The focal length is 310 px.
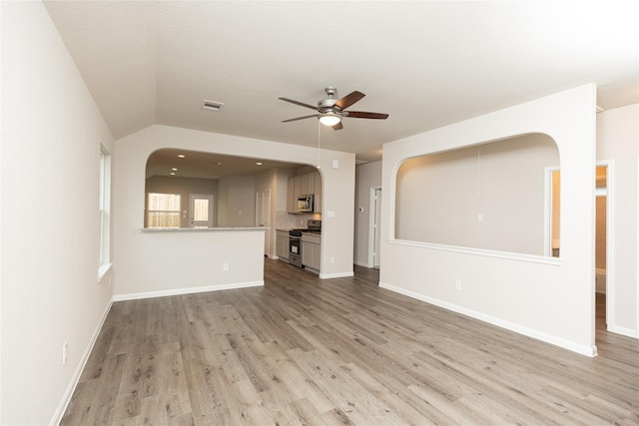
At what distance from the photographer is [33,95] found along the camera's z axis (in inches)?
56.1

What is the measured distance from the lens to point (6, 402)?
1.23 metres

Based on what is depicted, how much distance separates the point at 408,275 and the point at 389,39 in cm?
366

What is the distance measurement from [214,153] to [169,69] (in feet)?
7.58

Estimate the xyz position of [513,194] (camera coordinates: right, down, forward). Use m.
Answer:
(2.83, -0.28, 4.47)

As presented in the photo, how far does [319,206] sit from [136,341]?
4786 millimetres

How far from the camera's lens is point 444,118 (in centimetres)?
402

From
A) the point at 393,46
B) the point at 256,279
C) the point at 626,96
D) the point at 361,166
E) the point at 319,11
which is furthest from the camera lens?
the point at 361,166

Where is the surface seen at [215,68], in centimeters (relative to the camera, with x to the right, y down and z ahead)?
(-92, -127, 270)

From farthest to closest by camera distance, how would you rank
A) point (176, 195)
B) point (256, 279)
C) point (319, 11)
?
point (176, 195)
point (256, 279)
point (319, 11)

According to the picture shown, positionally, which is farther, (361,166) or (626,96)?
(361,166)

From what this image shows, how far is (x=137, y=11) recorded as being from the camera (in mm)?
1806

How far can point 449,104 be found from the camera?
3.51 meters

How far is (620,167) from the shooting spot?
354 cm

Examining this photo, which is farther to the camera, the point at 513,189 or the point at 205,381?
the point at 513,189

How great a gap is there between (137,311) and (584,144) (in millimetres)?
5318

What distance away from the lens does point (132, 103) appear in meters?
3.21

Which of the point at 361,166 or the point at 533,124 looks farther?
the point at 361,166

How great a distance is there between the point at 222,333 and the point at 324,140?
11.2ft

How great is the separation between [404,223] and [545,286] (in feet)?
10.5

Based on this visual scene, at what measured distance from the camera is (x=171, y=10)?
6.26 feet

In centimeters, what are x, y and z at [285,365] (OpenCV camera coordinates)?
(-29, 130, 262)

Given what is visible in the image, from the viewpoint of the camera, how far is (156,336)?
3.15 metres
